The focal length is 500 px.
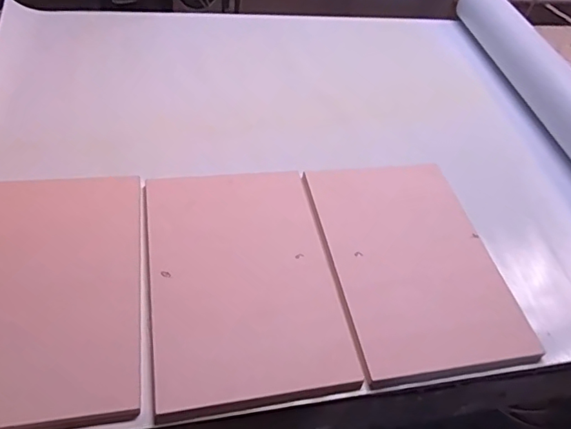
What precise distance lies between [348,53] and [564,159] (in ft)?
2.329

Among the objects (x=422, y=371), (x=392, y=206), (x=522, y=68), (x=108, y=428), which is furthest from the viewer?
(x=522, y=68)

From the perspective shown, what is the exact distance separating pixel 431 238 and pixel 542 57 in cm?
76.7

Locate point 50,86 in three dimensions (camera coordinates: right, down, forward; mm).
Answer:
(-583, -316, 1232)

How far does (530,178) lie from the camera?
136.2 cm

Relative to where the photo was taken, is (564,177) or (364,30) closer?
(564,177)

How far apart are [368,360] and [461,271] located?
0.998 feet

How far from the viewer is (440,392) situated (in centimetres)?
97.0

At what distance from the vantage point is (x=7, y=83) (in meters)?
1.160

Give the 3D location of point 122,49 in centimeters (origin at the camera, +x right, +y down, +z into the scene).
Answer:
(-45.5, -46.1, 138.8)

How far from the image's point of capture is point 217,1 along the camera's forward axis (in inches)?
82.71

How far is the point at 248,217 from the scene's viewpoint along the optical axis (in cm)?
100.8

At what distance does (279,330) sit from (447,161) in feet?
2.846

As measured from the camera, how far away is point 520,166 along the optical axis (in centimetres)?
138.6

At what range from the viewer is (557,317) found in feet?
3.218

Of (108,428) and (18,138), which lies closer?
(108,428)

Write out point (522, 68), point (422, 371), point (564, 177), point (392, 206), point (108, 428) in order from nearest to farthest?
1. point (108, 428)
2. point (422, 371)
3. point (392, 206)
4. point (564, 177)
5. point (522, 68)

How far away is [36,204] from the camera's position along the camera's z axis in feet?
2.948

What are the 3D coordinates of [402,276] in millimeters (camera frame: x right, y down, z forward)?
(230, 121, 971)

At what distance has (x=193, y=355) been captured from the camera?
81.9 cm

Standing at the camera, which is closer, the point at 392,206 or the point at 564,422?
the point at 392,206

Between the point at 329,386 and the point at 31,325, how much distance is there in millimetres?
510

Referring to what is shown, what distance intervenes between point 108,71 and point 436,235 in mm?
953
